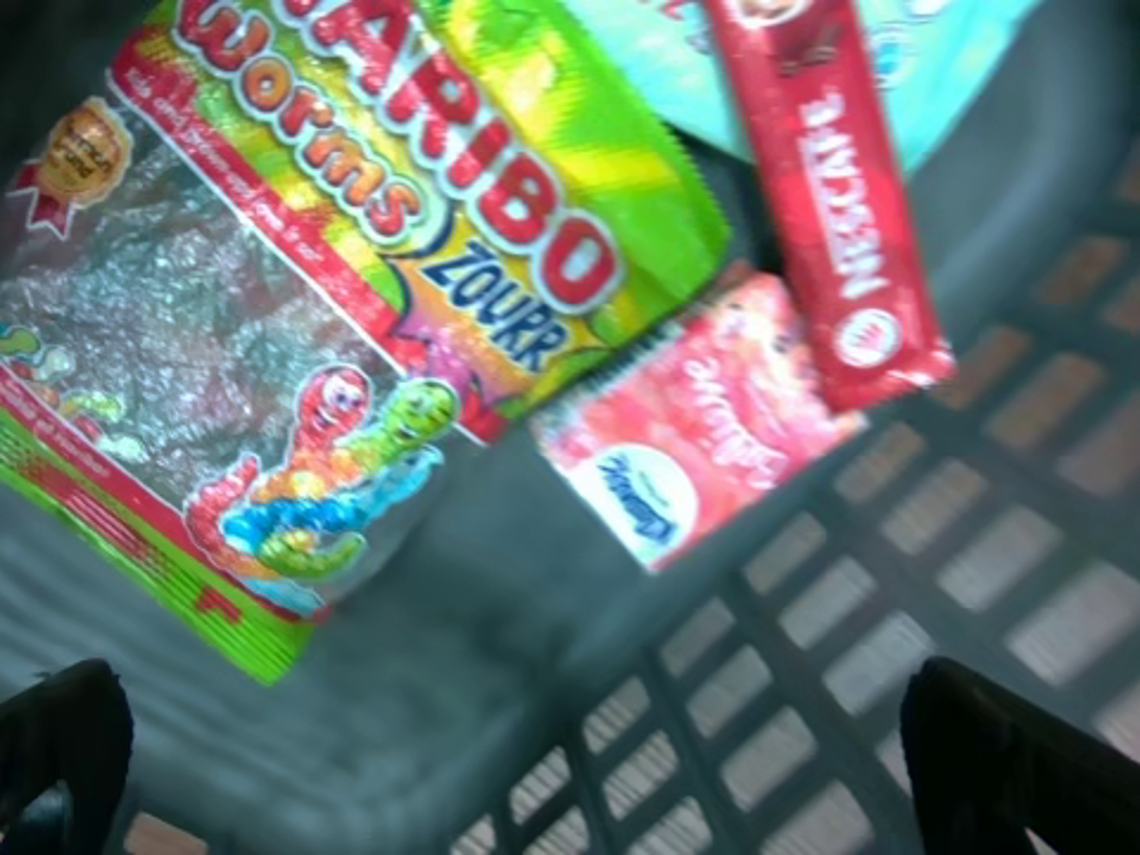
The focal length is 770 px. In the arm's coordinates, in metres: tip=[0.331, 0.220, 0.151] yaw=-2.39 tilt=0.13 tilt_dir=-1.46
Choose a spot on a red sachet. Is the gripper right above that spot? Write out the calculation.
Red sachet: pixel (794, 46)
Spot straight below the gripper: (488, 425)
Offset right in the picture ≈ 0.066 m
Offset up in the picture ≈ 0.085 m
Picture right, in the arm's axes = (cos(yaw), sin(yaw)) = (cos(-2.39), sin(-2.39)) = (-0.731, -0.683)
Picture up, in the arm's axes = (-sin(yaw), cos(yaw)) = (0.683, -0.731)
Move = offset right × picture right + offset up × picture up = 0.066 × (-0.731, -0.683) + 0.085 × (0.683, -0.731) = (0.010, -0.107) m
Target = tip + move = (0.331, 0.220) + (0.010, -0.107) = (0.341, 0.113) m
Length of the move = √(0.010² + (-0.107)²) = 0.107 m
Lined up (within 0.02 m)? 0.107 ≥ 0.02, so no
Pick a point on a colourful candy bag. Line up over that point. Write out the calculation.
Colourful candy bag: pixel (362, 214)
Spot straight below the gripper: (488, 425)
Offset right in the picture ≈ -0.028 m
Offset up in the picture ≈ 0.049 m
Picture right, in the arm's axes = (cos(yaw), sin(yaw)) = (cos(-2.39), sin(-2.39)) = (-0.731, -0.683)
Picture up, in the arm's axes = (-sin(yaw), cos(yaw)) = (0.683, -0.731)
Move = offset right × picture right + offset up × picture up = -0.028 × (-0.731, -0.683) + 0.049 × (0.683, -0.731) = (0.054, -0.017) m
Target = tip + move = (0.331, 0.220) + (0.054, -0.017) = (0.385, 0.203) m
Length of the move = √(0.054² + (-0.017)²) = 0.057 m
Already lined up (within 0.02 m)? 0.057 ≥ 0.02, so no
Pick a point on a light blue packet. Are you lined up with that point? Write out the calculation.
Light blue packet: pixel (941, 39)
Spot straight below the gripper: (488, 425)
Offset right in the picture ≈ 0.105 m
Offset up in the picture ≈ 0.088 m
Picture right, in the arm's axes = (cos(yaw), sin(yaw)) = (cos(-2.39), sin(-2.39)) = (-0.731, -0.683)
Picture up, in the arm's axes = (-sin(yaw), cos(yaw)) = (0.683, -0.731)
Move = offset right × picture right + offset up × picture up = 0.105 × (-0.731, -0.683) + 0.088 × (0.683, -0.731) = (-0.017, -0.136) m
Target = tip + move = (0.331, 0.220) + (-0.017, -0.136) = (0.314, 0.084) m
Length of the move = √((-0.017)² + (-0.136)²) = 0.137 m
Lined up (within 0.02 m)? 0.137 ≥ 0.02, so no
